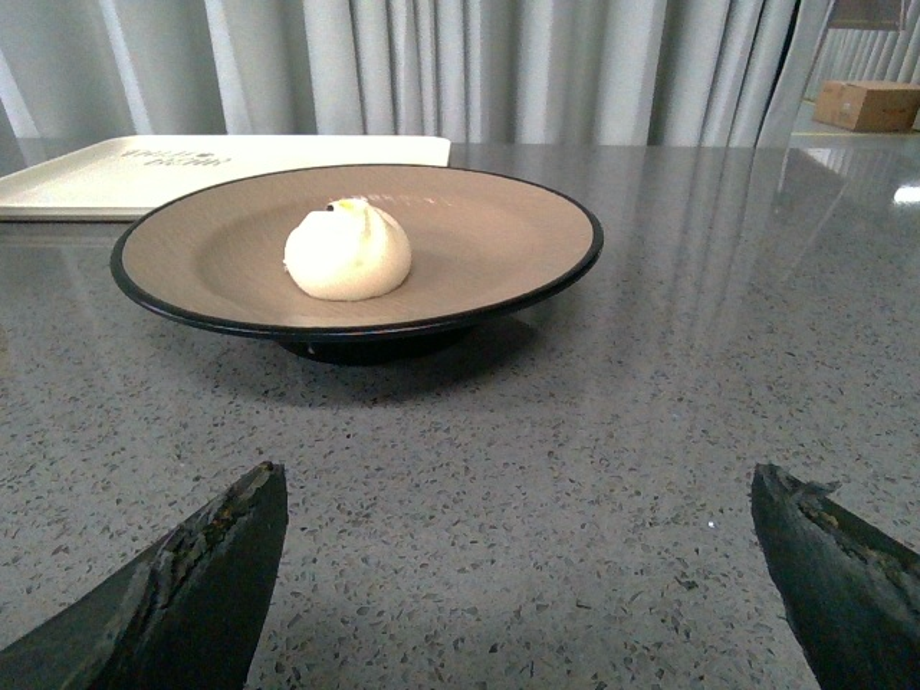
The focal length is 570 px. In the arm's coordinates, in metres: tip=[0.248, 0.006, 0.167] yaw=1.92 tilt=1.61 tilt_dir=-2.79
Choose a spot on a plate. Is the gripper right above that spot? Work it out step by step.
Plate: pixel (488, 229)
Going straight down, the gripper lands: below the image
Offset right in the image ≈ 0.006 m
Offset up in the image ≈ 0.241 m
Image right, in the arm's axes = (cos(yaw), sin(yaw)) = (cos(1.92), sin(1.92)) = (-0.342, 0.940)
Image up, in the arm's axes = (-sin(yaw), cos(yaw)) = (-0.940, -0.342)
Move = offset right × image right + offset up × image up = 0.006 × (-0.342, 0.940) + 0.241 × (-0.940, -0.342) = (-0.229, -0.077) m
Goal = tip + move = (0.248, 0.006) + (-0.229, -0.077) = (0.019, -0.071) m
Distance to move = √((-0.229)² + (-0.077)²) = 0.242 m
Lined up (within 0.02 m)? 0.242 ≥ 0.02, so no
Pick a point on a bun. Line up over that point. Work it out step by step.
Bun: pixel (347, 250)
Going straight down, the gripper lands: below the image
Offset right in the image ≈ -0.057 m
Offset up in the image ≈ 0.158 m
Image right, in the arm's axes = (cos(yaw), sin(yaw)) = (cos(1.92), sin(1.92)) = (-0.342, 0.940)
Image up, in the arm's axes = (-sin(yaw), cos(yaw)) = (-0.940, -0.342)
Move = offset right × image right + offset up × image up = -0.057 × (-0.342, 0.940) + 0.158 × (-0.940, -0.342) = (-0.129, -0.108) m
Goal = tip + move = (0.248, 0.006) + (-0.129, -0.108) = (0.119, -0.102) m
Distance to move = √((-0.129)² + (-0.108)²) = 0.168 m
Lined up before moving (within 0.02 m)? 0.168 ≥ 0.02, so no
